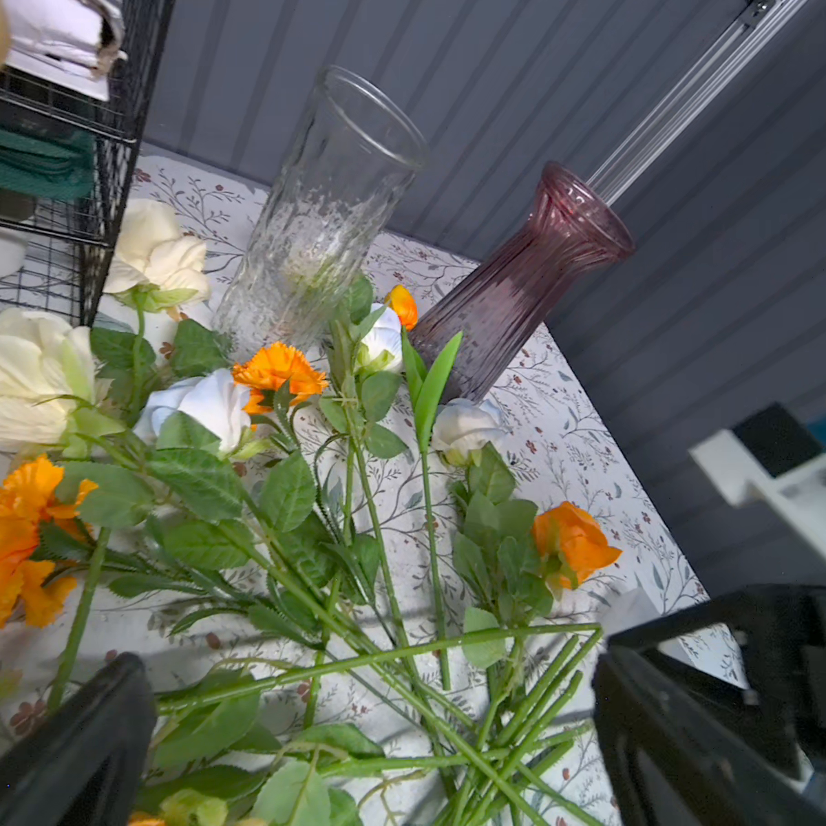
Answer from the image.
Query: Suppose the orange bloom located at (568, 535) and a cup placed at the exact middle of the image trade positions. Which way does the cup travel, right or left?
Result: Right.
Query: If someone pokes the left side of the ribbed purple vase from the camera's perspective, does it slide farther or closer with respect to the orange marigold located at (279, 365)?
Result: Farther.
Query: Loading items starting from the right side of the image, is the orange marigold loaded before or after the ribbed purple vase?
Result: After.
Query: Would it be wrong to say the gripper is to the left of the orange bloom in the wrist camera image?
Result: No.
